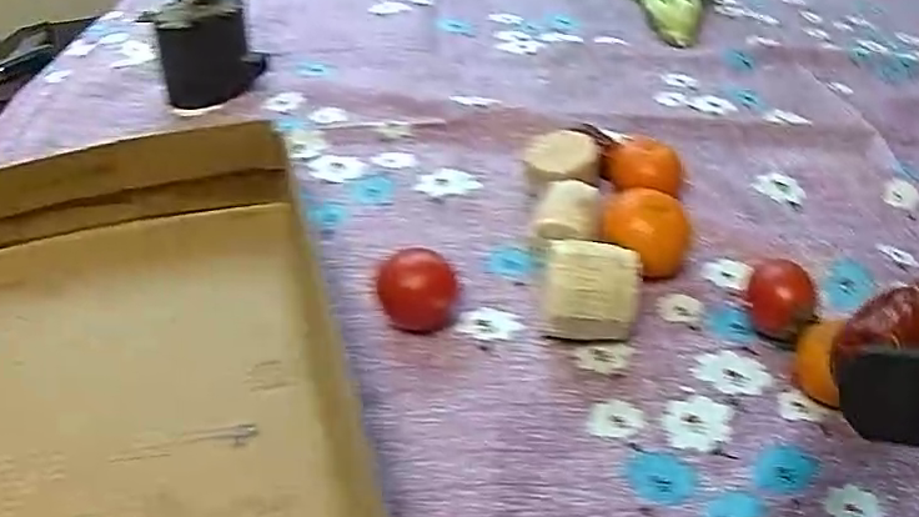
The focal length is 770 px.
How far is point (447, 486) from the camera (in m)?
0.231
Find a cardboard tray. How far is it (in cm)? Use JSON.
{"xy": [65, 466], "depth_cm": 20.9}
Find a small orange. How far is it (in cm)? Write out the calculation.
Location: (641, 217)
Endpoints: (612, 195), (683, 259)
Size in pixels = sqrt((683 - 612)^2 + (259 - 195)^2) = 96 px
Physical size: about 3.8 cm
Distance = focal length * physical size / size in pixels = 770 * 3.8 / 96 = 30.5 cm
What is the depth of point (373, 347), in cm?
27.0
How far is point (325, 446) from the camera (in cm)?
23.4
